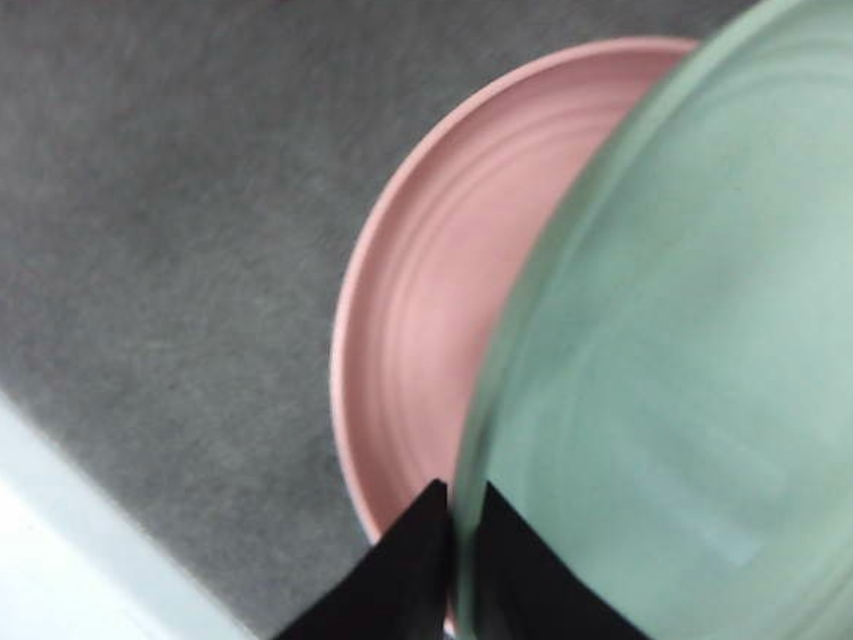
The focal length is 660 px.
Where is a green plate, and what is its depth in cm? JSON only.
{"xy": [692, 414], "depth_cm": 14.9}
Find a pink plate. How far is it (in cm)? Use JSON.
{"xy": [460, 215], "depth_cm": 21.0}
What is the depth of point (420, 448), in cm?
21.1
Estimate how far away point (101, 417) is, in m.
0.204
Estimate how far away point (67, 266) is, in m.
0.202
